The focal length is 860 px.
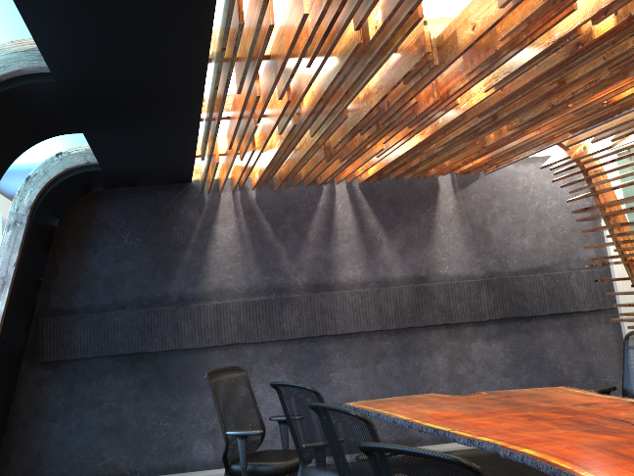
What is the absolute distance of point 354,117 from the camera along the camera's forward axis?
20.9 feet

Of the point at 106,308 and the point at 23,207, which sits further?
the point at 106,308

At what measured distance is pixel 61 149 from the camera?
9.59 metres

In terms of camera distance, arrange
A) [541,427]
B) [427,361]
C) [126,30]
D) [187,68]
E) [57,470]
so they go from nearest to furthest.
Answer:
[126,30] → [187,68] → [541,427] → [57,470] → [427,361]

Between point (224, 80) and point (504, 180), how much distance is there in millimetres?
6082

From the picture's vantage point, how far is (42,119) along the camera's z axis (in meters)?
5.66

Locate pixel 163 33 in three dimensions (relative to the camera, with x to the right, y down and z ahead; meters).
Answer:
(-0.76, -1.00, 4.13)

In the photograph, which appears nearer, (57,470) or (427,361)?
(57,470)

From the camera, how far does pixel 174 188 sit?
9.68 m

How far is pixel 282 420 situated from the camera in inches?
285

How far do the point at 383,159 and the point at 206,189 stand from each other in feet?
7.84

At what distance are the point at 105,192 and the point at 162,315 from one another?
1.49 m

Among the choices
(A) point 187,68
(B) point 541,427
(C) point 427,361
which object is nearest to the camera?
(A) point 187,68

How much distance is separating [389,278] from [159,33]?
6250 mm

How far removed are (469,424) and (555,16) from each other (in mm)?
2996

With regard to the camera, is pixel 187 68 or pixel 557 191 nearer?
pixel 187 68

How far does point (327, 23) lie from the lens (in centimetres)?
388

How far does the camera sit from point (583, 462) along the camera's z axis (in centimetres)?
459

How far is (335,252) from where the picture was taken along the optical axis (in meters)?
9.92

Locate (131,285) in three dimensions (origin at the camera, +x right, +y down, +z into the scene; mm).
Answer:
(-2020, 508, 9533)

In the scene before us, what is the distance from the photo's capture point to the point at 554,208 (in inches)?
408

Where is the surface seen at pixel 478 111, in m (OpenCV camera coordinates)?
(1.20, -0.93, 6.35)

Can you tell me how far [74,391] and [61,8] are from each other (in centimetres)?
645
